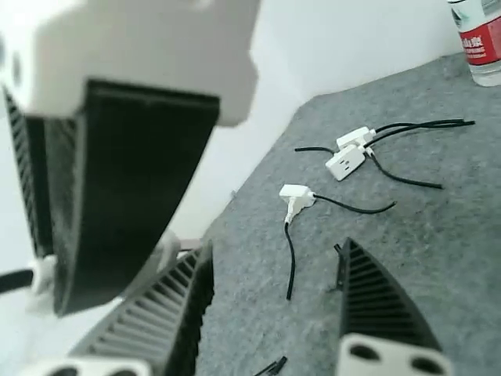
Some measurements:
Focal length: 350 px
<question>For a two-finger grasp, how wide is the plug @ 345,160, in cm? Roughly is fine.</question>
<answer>~3 centimeters</answer>
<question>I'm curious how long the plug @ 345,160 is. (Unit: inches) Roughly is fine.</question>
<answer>~2 inches</answer>
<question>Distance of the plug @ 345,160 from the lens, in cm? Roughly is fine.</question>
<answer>~49 centimeters</answer>
